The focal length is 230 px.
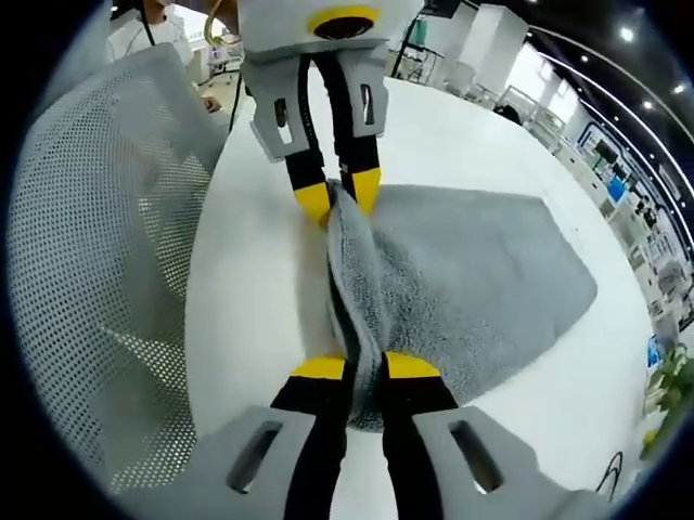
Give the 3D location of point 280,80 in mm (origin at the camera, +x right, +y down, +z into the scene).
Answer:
(-43, -93, 93)

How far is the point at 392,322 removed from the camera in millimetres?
134

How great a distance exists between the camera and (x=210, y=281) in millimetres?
133

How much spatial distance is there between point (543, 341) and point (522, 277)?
2.62 inches

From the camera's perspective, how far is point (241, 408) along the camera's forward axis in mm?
94

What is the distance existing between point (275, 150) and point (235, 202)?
0.08 meters

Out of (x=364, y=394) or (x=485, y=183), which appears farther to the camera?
(x=485, y=183)

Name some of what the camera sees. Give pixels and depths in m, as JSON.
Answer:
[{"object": "worktop", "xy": [248, 303], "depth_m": 0.132}, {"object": "towel", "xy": [466, 282], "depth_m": 0.163}]

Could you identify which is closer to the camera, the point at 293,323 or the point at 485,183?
the point at 293,323

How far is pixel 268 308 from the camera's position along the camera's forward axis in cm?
13.4

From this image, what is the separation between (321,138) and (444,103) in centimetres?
51.2

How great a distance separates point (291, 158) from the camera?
125mm

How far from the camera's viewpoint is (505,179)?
1.056 feet

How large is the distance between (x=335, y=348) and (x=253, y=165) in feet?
0.63

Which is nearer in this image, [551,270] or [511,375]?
[511,375]

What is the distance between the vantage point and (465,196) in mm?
231

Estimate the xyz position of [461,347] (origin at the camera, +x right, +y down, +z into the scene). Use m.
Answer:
(0.067, 0.062, 0.131)

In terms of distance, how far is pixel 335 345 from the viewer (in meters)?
0.13
